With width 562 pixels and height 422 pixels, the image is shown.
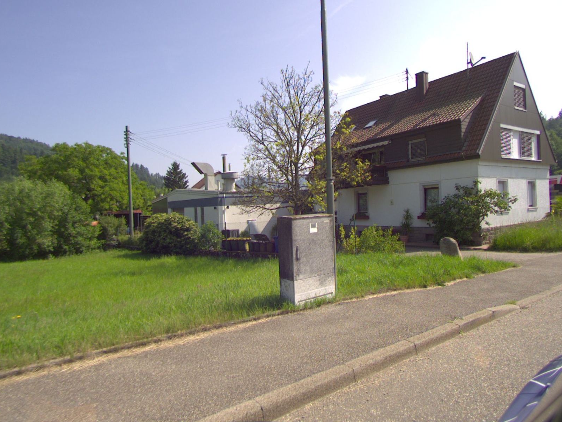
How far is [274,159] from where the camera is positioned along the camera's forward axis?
1697cm

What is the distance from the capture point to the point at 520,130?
67.9ft

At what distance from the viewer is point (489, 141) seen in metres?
18.3

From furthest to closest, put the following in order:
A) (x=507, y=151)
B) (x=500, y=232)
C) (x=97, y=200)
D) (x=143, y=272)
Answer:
(x=97, y=200)
(x=507, y=151)
(x=500, y=232)
(x=143, y=272)

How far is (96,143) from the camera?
1906 inches

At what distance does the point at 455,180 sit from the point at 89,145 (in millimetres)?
42942

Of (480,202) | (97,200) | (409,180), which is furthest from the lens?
(97,200)

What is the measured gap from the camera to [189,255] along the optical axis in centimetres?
2086

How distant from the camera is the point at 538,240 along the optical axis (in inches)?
595

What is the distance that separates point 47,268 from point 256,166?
11.8 m

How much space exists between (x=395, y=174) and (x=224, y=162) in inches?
562

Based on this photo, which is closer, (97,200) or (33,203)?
(33,203)

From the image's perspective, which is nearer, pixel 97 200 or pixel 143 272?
pixel 143 272

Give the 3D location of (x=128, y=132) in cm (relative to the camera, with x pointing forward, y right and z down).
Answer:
(2916, -1318, -651)

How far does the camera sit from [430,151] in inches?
800

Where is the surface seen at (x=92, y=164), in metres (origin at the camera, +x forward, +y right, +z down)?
(42.70, -23.86, -5.68)

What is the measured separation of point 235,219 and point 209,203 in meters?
2.53

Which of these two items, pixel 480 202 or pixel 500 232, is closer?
pixel 500 232

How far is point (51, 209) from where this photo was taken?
1008 inches

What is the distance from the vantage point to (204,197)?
29051mm

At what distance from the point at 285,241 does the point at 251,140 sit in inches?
538

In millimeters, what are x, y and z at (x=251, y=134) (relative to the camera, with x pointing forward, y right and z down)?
(16108, -1410, -3436)

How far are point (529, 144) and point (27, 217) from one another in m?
33.5
